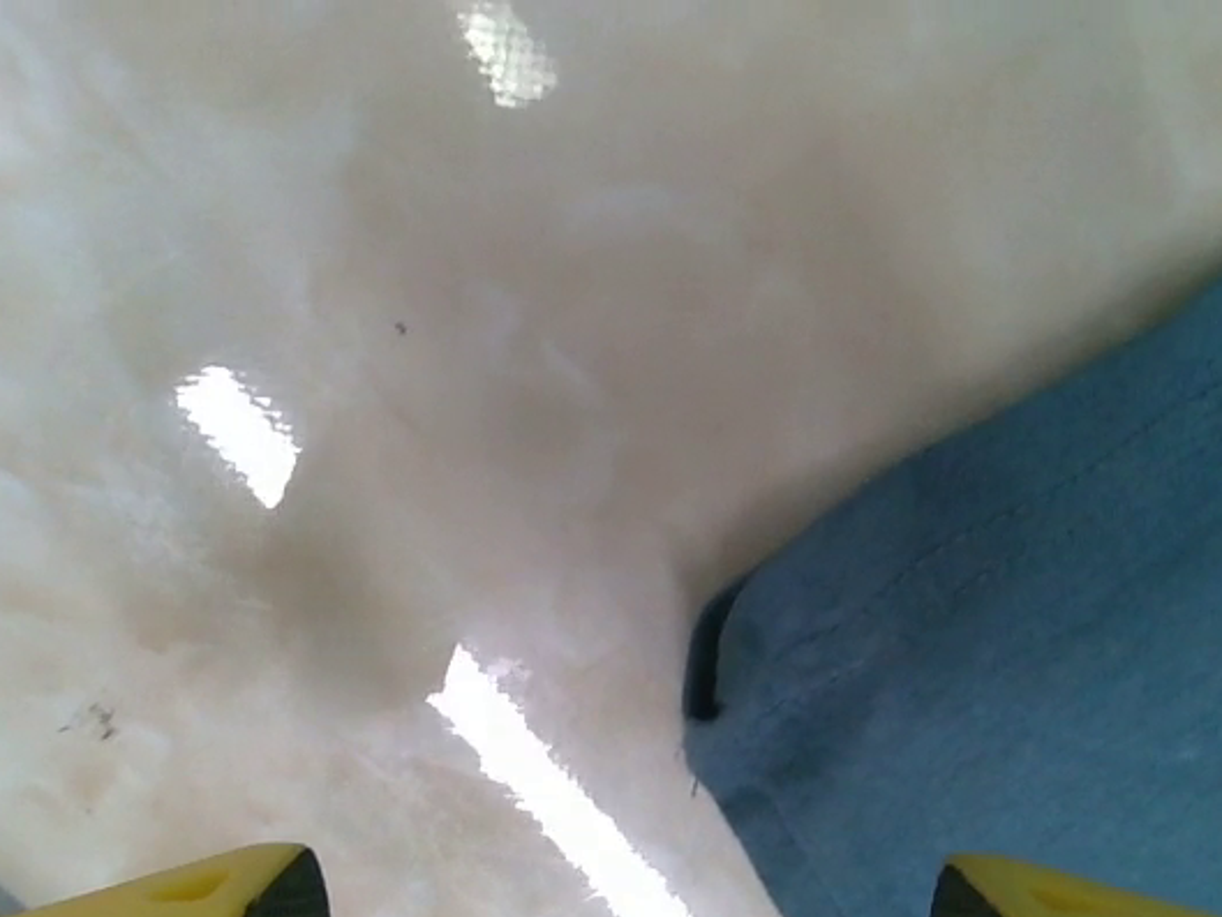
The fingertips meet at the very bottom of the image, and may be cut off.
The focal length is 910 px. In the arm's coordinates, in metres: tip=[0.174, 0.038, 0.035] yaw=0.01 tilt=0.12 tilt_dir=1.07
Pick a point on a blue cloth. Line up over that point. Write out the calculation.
Blue cloth: pixel (1075, 645)
Going straight down, the gripper lands at: (615, 757)
Error right in the picture ~ 0.057 m
Error up in the picture ~ 0.015 m
Picture right, in the arm's axes = (cos(yaw), sin(yaw)) = (cos(0.01), sin(0.01)) = (1.000, 0.010)
Picture up, in the arm's axes = (-sin(yaw), cos(yaw)) = (-0.010, 1.000)
Move = error right * picture right + error up * picture up = 0.057 * (1.000, 0.010) + 0.015 * (-0.010, 1.000) = (0.057, 0.016) m
Goal = tip + move = (0.174, 0.038) + (0.057, 0.016) = (0.231, 0.054) m
Distance to move = sqrt(0.057**2 + 0.016**2) = 0.059 m
Lined up already (within 0.02 m)? 0.059 >= 0.02, so no
